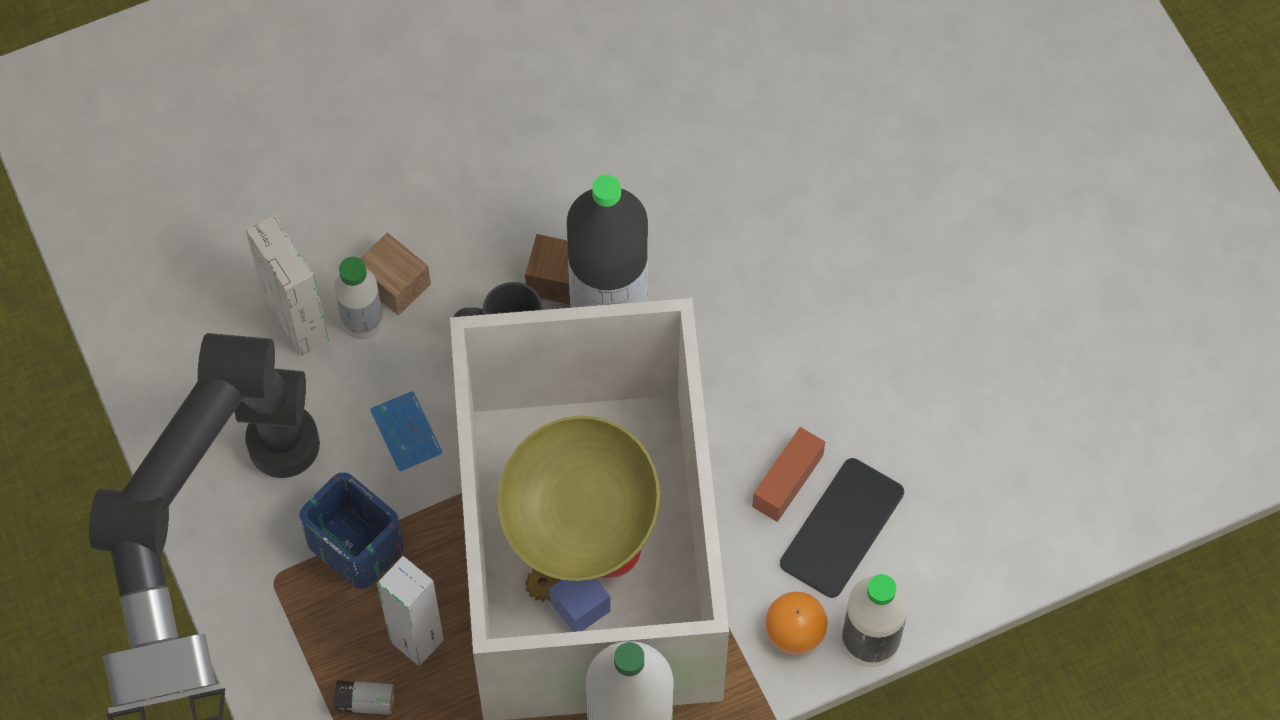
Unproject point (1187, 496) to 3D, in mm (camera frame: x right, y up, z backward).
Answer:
(614, -153, -3205)

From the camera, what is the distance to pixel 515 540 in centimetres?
300.8

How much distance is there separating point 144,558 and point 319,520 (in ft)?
1.148

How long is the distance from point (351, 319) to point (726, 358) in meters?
0.430

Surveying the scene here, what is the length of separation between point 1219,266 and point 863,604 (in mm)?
655

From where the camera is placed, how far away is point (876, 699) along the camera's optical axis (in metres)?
3.972

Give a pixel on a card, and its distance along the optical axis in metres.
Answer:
(406, 431), 3.237 metres

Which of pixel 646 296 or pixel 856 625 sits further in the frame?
pixel 646 296

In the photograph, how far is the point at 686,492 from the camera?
126.11 inches

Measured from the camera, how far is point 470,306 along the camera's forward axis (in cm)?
330.6

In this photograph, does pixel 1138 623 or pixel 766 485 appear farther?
pixel 1138 623

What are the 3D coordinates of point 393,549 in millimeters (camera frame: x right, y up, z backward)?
(-271, -208, -3144)

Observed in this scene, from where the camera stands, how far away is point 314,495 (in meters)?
3.119

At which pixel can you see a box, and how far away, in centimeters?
[410, 610], 296.7 centimeters

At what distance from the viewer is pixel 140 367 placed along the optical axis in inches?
128.81

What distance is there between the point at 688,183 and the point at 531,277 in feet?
0.788

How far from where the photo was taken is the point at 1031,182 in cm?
337.7

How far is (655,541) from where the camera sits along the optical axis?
3178 millimetres
